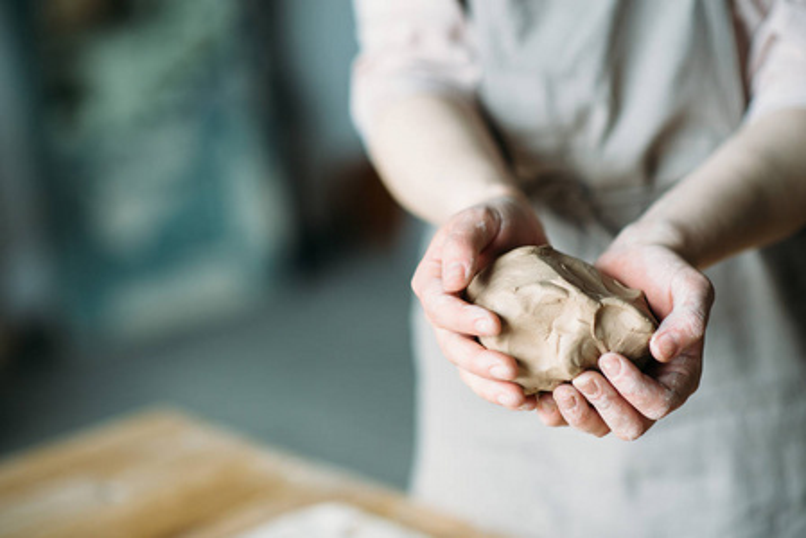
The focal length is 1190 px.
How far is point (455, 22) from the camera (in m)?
0.927
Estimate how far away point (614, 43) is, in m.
0.879
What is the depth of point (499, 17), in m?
0.885
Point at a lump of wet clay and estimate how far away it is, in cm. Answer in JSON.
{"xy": [560, 316], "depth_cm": 75.9}
